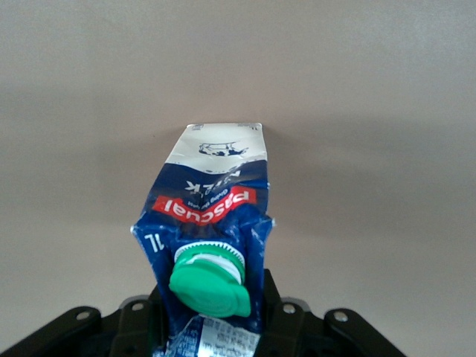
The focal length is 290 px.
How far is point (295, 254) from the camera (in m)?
0.35
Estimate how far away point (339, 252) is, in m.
0.34
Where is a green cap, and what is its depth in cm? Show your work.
Pixel: (207, 279)
Edge pixels: (170, 279), (243, 279)
Span in the image = 243 - 170 = 73 px
Real span ≈ 2.9 cm
Depth = focal length * real span / span in the image = 290 * 2.9 / 73 = 11.5 cm
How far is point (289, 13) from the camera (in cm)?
24.5
